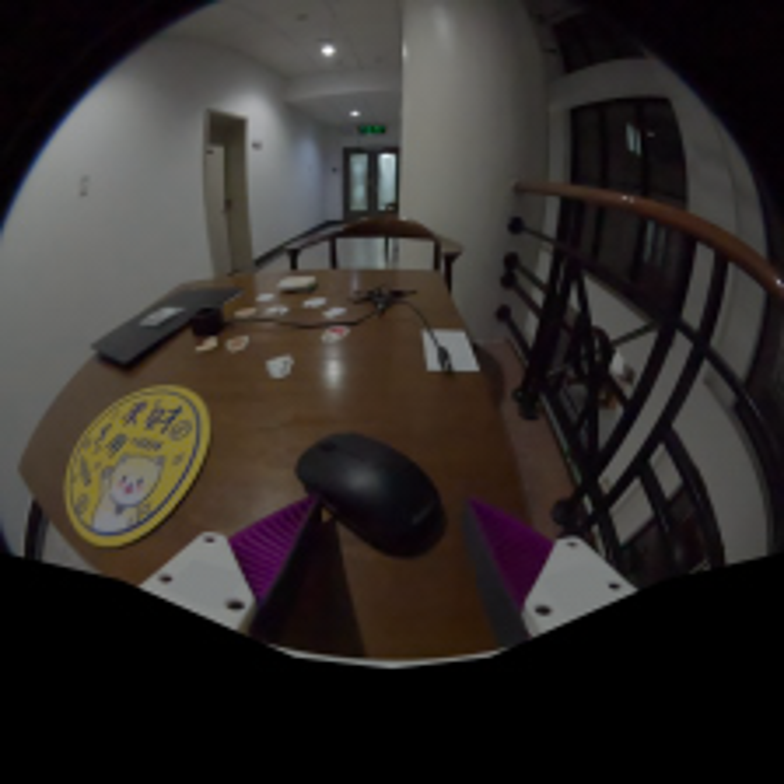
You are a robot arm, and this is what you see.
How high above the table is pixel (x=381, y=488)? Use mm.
Its height is 42 millimeters.
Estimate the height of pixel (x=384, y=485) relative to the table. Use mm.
It's 42 millimeters up.
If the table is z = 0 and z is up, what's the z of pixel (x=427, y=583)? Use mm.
Its height is 0 millimeters.
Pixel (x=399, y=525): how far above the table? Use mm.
Its height is 30 millimeters.
